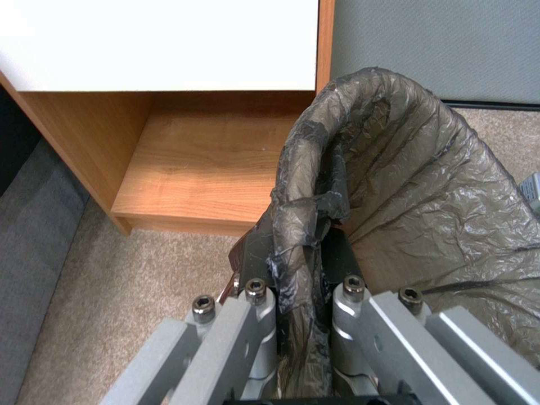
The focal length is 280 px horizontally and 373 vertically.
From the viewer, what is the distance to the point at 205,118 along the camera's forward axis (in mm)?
534

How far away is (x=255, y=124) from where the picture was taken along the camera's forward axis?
519 millimetres

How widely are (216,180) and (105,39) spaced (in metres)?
0.238

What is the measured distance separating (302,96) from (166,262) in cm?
34.9

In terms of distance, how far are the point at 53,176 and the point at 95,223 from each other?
0.095m

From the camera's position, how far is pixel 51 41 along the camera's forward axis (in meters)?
0.266

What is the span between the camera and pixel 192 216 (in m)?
0.445

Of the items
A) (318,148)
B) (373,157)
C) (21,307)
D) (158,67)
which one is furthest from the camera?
(21,307)

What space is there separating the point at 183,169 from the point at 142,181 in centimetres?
7.2

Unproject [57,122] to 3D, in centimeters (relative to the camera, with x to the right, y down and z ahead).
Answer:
(-27.6, -8.1, 35.5)

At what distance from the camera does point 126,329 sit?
0.439 meters

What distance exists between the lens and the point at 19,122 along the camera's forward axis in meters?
0.366

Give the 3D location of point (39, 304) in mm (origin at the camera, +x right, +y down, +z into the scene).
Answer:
(-373, 122, 442)

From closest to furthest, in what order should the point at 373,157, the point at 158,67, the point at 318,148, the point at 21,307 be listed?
the point at 318,148 → the point at 373,157 → the point at 158,67 → the point at 21,307

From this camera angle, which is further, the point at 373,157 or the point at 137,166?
the point at 137,166

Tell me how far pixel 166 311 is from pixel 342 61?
51.4 cm

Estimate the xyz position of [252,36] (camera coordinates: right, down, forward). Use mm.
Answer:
(-15, -111, 240)

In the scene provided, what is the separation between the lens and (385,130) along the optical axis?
17.6cm

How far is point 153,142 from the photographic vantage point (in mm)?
515

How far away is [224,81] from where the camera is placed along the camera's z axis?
0.274 metres

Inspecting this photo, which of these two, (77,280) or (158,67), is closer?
(158,67)

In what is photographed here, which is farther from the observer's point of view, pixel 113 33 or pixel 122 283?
pixel 122 283

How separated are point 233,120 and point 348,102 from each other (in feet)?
1.316
